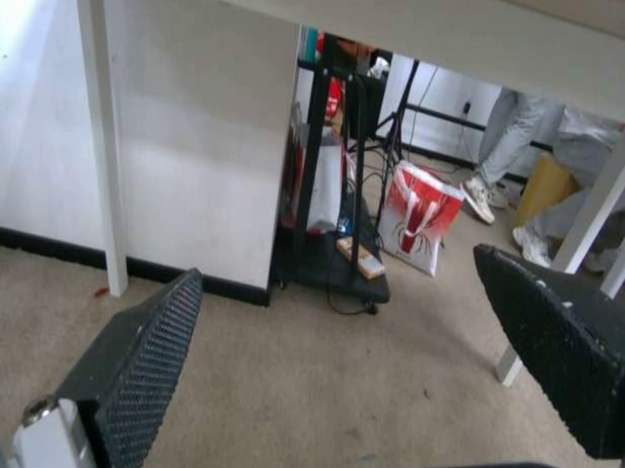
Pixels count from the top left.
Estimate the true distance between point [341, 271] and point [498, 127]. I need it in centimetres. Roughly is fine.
163cm
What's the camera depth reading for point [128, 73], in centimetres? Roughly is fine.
79cm
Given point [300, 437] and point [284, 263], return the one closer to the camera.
point [300, 437]
